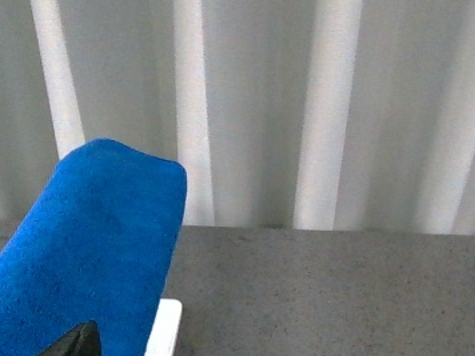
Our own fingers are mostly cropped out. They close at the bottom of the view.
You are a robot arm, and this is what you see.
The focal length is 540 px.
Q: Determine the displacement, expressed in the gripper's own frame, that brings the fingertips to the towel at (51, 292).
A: 5.0 in left / 4.3 in down / 6.5 in forward
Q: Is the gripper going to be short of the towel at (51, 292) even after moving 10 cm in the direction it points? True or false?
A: true
